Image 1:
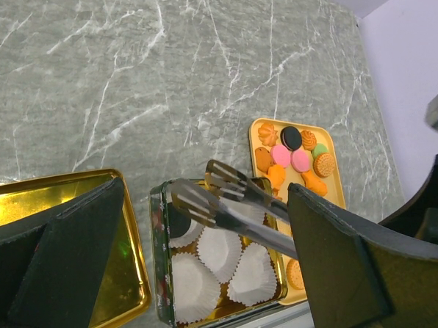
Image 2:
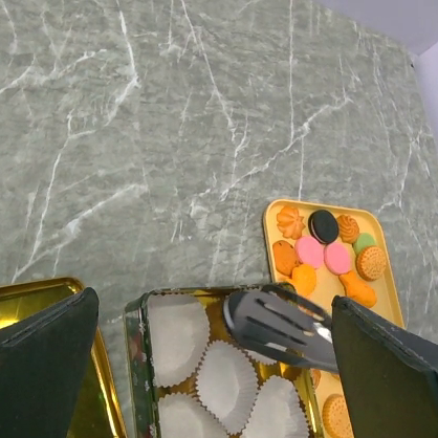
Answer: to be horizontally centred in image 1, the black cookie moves left.
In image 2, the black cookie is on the right.
